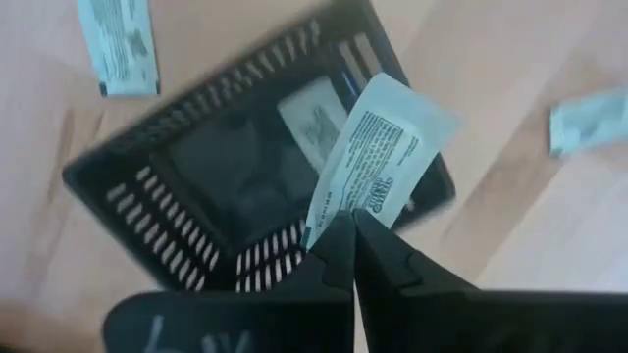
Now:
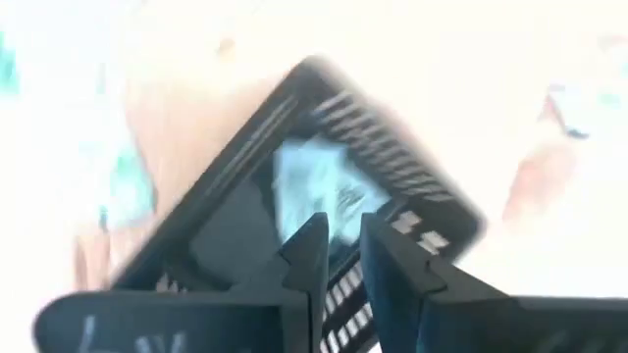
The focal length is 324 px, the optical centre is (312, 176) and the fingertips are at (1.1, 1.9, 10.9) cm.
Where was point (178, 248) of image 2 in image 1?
[160, 147]
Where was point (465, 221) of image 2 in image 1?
[437, 189]
